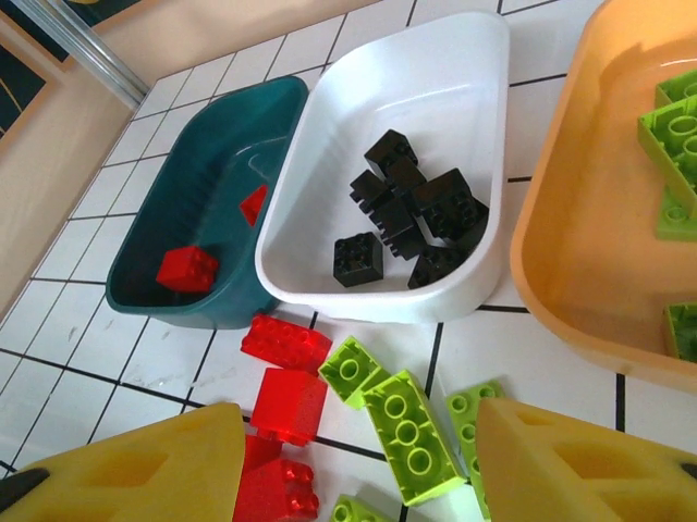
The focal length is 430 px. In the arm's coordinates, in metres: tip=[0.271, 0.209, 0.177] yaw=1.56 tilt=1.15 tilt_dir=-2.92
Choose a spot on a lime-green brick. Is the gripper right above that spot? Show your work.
Lime-green brick: at (463, 405)
Where the gripper would land: (509, 507)
Offset right in the picture ~ -0.013 m
Offset up in the picture ~ 0.050 m
Picture right, in the arm's axes = (cos(yaw), sin(yaw)) = (cos(1.56), sin(1.56)) = (0.011, 1.000)
Picture up, in the arm's axes = (-sin(yaw), cos(yaw)) = (-1.000, 0.011)
Move = offset right * picture right + offset up * picture up = -0.013 * (0.011, 1.000) + 0.050 * (-1.000, 0.011) = (-0.050, -0.012) m
New position = tip + move = (0.271, 0.209) + (-0.050, -0.012) = (0.221, 0.197) m
Distance to move = sqrt((-0.050)**2 + (-0.012)**2) = 0.051 m
Lined up (within 0.02 m)? 0.051 >= 0.02, so no
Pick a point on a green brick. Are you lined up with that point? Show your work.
Green brick: at (425, 467)
Where the gripper would land: (509, 507)
Offset right in the picture ~ -0.036 m
Offset up in the picture ~ 0.020 m
Picture right, in the arm's axes = (cos(yaw), sin(yaw)) = (cos(1.56), sin(1.56)) = (0.011, 1.000)
Picture up, in the arm's axes = (-sin(yaw), cos(yaw)) = (-1.000, 0.011)
Move = offset right * picture right + offset up * picture up = -0.036 * (0.011, 1.000) + 0.020 * (-1.000, 0.011) = (-0.020, -0.036) m
New position = tip + move = (0.271, 0.209) + (-0.020, -0.036) = (0.251, 0.173) m
Distance to move = sqrt((-0.020)**2 + (-0.036)**2) = 0.041 m
Lined up (within 0.02 m)? 0.041 >= 0.02, so no
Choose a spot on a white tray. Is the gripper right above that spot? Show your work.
White tray: at (429, 82)
Where the gripper would land: (509, 507)
Offset right in the picture ~ 0.010 m, after correcting for the viewing angle (in raw pixels, the point is left of the landing spot)
Offset up in the picture ~ 0.323 m
Picture right, in the arm's axes = (cos(yaw), sin(yaw)) = (cos(1.56), sin(1.56)) = (0.011, 1.000)
Picture up, in the arm's axes = (-sin(yaw), cos(yaw)) = (-1.000, 0.011)
Move = offset right * picture right + offset up * picture up = 0.010 * (0.011, 1.000) + 0.323 * (-1.000, 0.011) = (-0.323, 0.014) m
New position = tip + move = (0.271, 0.209) + (-0.323, 0.014) = (-0.052, 0.223) m
Distance to move = sqrt((-0.323)**2 + 0.014**2) = 0.323 m
Lined up (within 0.02 m)? 0.323 >= 0.02, so no
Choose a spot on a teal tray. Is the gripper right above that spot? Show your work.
Teal tray: at (229, 152)
Where the gripper would land: (509, 507)
Offset right in the picture ~ -0.221 m
Offset up in the picture ~ 0.359 m
Picture right, in the arm's axes = (cos(yaw), sin(yaw)) = (cos(1.56), sin(1.56)) = (0.011, 1.000)
Picture up, in the arm's axes = (-sin(yaw), cos(yaw)) = (-1.000, 0.011)
Move = offset right * picture right + offset up * picture up = -0.221 * (0.011, 1.000) + 0.359 * (-1.000, 0.011) = (-0.361, -0.217) m
New position = tip + move = (0.271, 0.209) + (-0.361, -0.217) = (-0.090, -0.008) m
Distance to move = sqrt((-0.361)**2 + (-0.217)**2) = 0.421 m
Lined up (within 0.02 m)? 0.421 >= 0.02, so no
